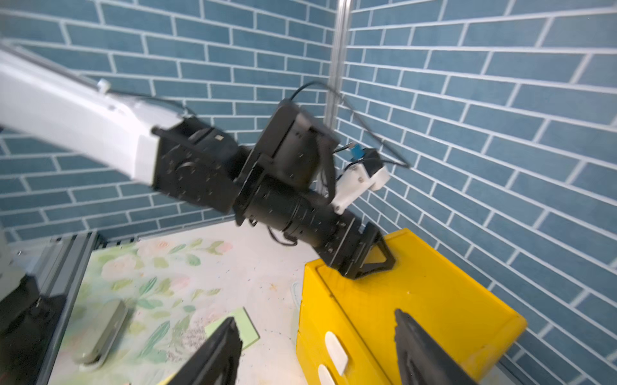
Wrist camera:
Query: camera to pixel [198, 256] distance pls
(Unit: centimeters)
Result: 58.0 cm.
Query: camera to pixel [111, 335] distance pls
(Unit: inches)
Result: 15.5 in.
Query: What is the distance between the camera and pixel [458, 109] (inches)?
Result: 18.4 in.
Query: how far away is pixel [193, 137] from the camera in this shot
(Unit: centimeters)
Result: 18.8 cm.
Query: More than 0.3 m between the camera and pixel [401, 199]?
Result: Yep.
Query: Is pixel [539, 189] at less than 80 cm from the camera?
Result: Yep.
